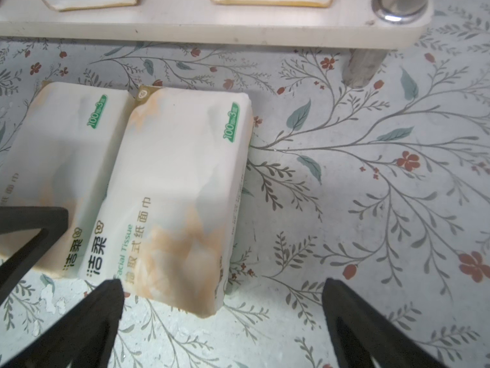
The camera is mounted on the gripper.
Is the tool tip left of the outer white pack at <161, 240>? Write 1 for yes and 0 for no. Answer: 0
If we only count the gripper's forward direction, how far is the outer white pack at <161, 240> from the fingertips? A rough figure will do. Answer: 0.03 m
